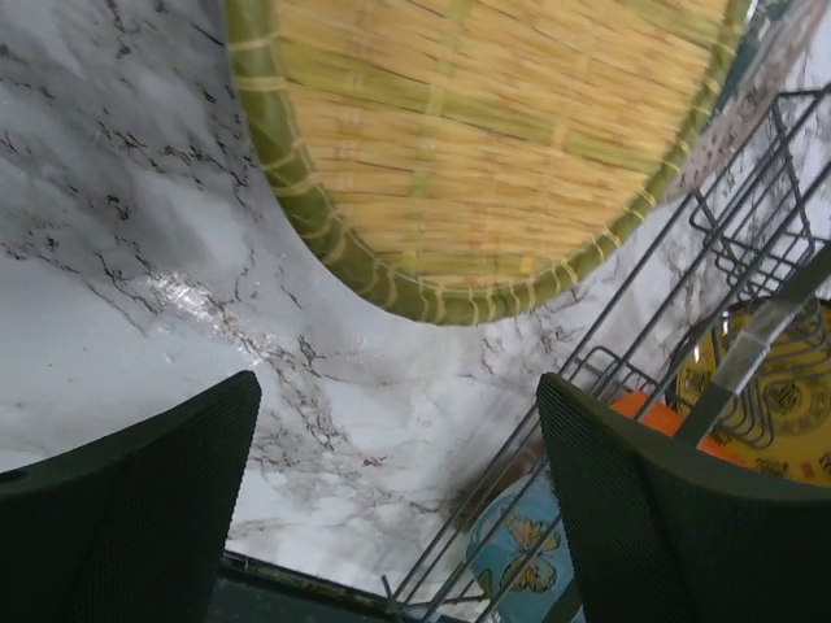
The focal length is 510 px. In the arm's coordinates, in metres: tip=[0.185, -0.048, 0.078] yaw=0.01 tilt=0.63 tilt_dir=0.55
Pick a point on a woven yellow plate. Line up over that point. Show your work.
Woven yellow plate: at (462, 152)
Where the gripper would land: (308, 285)
Offset right in the image ~ 0.036 m
Offset up in the image ~ 0.057 m
Image right, in the arm's axes = (cos(yaw), sin(yaw)) = (cos(0.01), sin(0.01)) = (1.000, 0.010)
Image up, in the arm's axes = (-sin(yaw), cos(yaw)) = (-0.010, 1.000)
Move = offset right * image right + offset up * image up = 0.036 * (1.000, 0.010) + 0.057 * (-0.010, 1.000) = (0.035, 0.057) m
Target = tip + move = (0.185, -0.048) + (0.035, 0.057) = (0.220, 0.009) m
Distance to move = sqrt(0.035**2 + 0.057**2) = 0.067 m
Lined up before moving (within 0.02 m)? 0.067 >= 0.02, so no
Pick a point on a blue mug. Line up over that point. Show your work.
Blue mug: at (540, 584)
Where the gripper would land: (308, 285)
Offset right in the image ~ 0.075 m
Offset up in the image ~ -0.165 m
Image right, in the arm's axes = (cos(yaw), sin(yaw)) = (cos(0.01), sin(0.01)) = (1.000, 0.010)
Image up, in the arm's axes = (-sin(yaw), cos(yaw)) = (-0.010, 1.000)
Move = offset right * image right + offset up * image up = 0.075 * (1.000, 0.010) + (-0.165) * (-0.010, 1.000) = (0.077, -0.164) m
Target = tip + move = (0.185, -0.048) + (0.077, -0.164) = (0.262, -0.212) m
Distance to move = sqrt(0.077**2 + (-0.164)**2) = 0.181 m
Lined up before moving (within 0.02 m)? 0.181 >= 0.02, so no
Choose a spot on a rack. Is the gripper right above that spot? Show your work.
Rack: at (745, 221)
Where the gripper would land: (308, 285)
Offset right in the image ~ 0.324 m
Offset up in the image ~ -0.041 m, after correcting for the viewing angle (in raw pixels, the point is above the landing spot)
Image right, in the arm's axes = (cos(yaw), sin(yaw)) = (cos(0.01), sin(0.01)) = (1.000, 0.010)
Image up, in the arm's axes = (-sin(yaw), cos(yaw)) = (-0.010, 1.000)
Move = offset right * image right + offset up * image up = 0.324 * (1.000, 0.010) + (-0.041) * (-0.010, 1.000) = (0.324, -0.038) m
Target = tip + move = (0.185, -0.048) + (0.324, -0.038) = (0.509, -0.086) m
Distance to move = sqrt(0.324**2 + (-0.038)**2) = 0.326 m
Lined up (within 0.02 m)? 0.326 >= 0.02, so no
